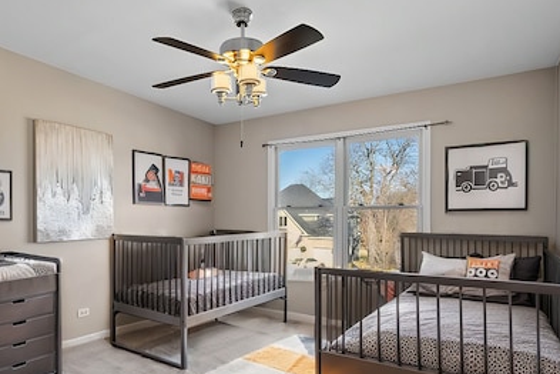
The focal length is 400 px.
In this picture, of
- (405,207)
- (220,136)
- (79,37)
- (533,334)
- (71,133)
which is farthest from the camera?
(220,136)

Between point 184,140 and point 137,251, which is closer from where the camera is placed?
point 137,251

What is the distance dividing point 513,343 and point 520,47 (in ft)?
7.13

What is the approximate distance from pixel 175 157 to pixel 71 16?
7.20 feet

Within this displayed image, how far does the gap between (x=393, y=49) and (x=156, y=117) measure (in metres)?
2.50

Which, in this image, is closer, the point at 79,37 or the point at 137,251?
the point at 79,37

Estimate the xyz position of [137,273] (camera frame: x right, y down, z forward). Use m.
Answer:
(-1.42, 0.86, 3.74)

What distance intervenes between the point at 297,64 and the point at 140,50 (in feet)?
4.06

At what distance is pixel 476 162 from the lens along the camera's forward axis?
3792 mm

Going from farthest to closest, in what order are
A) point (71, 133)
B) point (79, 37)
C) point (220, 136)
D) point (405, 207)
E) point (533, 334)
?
point (220, 136)
point (405, 207)
point (71, 133)
point (79, 37)
point (533, 334)

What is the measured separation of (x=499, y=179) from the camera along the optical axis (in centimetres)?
369

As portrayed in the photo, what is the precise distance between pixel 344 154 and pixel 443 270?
161 cm

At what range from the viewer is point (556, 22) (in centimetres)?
281

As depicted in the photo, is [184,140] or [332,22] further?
[184,140]

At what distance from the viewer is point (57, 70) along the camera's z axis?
131 inches

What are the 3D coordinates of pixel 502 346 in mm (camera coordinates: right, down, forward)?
(1104, 806, 2055)

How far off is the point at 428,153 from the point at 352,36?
5.27 feet

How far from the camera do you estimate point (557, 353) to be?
2.03 meters

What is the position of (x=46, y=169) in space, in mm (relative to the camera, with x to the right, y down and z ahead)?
(-1955, -147, 3131)

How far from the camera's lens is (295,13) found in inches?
100

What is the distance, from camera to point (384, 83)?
388 centimetres

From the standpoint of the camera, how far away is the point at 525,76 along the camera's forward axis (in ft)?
12.1

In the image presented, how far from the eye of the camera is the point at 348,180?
4.43 m
